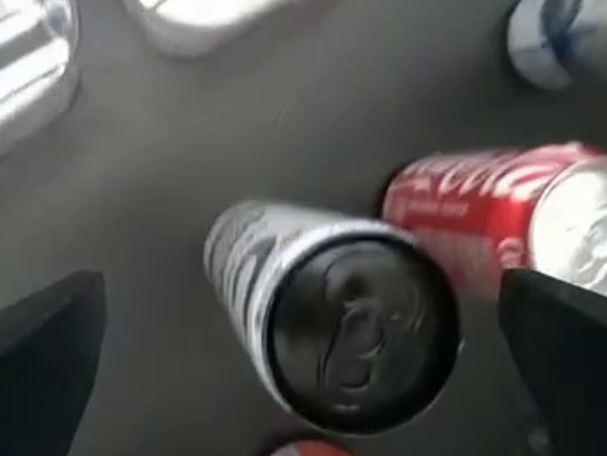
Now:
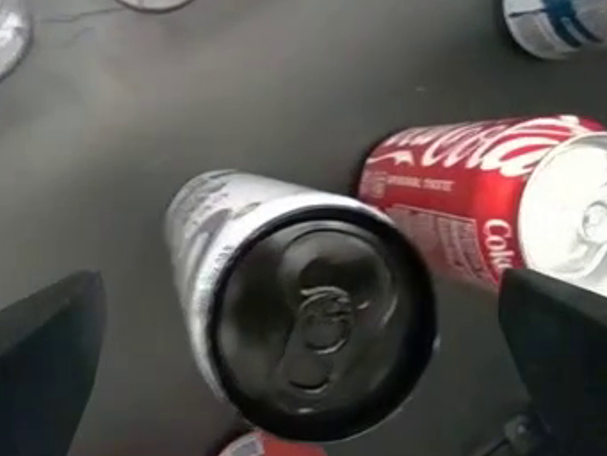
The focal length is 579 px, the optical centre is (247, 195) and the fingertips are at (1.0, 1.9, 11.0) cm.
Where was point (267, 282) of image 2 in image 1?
[313, 297]
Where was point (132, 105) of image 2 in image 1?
[165, 141]
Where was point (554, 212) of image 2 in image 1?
[561, 231]
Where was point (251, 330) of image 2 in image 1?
[301, 339]
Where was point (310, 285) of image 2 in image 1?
[351, 299]
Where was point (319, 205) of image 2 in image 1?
[354, 231]
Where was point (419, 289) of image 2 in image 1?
[443, 301]
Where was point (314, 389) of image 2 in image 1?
[358, 388]
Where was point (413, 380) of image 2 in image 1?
[442, 379]
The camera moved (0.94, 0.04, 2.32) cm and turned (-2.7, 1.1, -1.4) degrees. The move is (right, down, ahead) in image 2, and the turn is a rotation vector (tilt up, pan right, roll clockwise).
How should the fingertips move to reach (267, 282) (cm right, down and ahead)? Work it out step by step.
Same point in image 1: (313, 297)
Lens distortion: small
With the camera's turn undone = (313, 297) rotated by (2.7, -1.1, 1.4) degrees = (299, 270)
Shift in x = 299 − 267 = 32 px
Pixels from centre = 299 − 247 = 52 px
Depth = (focal length × move right − pixels from centre × move ahead) ÷ shift = (579 × 0.94 − 52 × 2.32) ÷ 32 = (544.26 − 120.64) ÷ 32 = 423.62 ÷ 32 = 13.2 cm
Right of the camera = (x − centre x) × depth ÷ focal length = (267 − 247) × 13.2 ÷ 579 = 0.5 cm
Down from the camera = (y − centre y) × depth ÷ focal length = (282 − 195) × 13.2 ÷ 579 = 2.0 cm
From the fingertips = (right, down, depth) − fingertips = (0.5, 2.0, 13.2) − (1.0, 1.9, 11.0) = (-0.5, 0.1, 2.2) cm
Between the fingers? no
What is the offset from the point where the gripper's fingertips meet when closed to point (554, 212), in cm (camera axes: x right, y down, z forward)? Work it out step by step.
Same point in image 1: (561, 231)
Lens distortion: small
With the camera's turn undone = (561, 231) rotated by (2.7, -1.1, 1.4) degrees = (545, 211)
Shift in x = 545 − 554 = -9 px, too small to triangulate
Estimated depth ≈ 17.7 cm
Right of the camera = (x − centre x) × depth ÷ focal length = (554 − 247) × 17.7 ÷ 579 = 9.4 cm
Down from the camera = (y − centre y) × depth ÷ focal length = (212 − 195) × 17.7 ÷ 579 = 0.5 cm
From the fingertips = (right, down, depth) − fingertips = (9.4, 0.5, 17.7) − (1.0, 1.9, 11.0) = (8.4, -1.4, 6.7) cm
Between the fingers? no
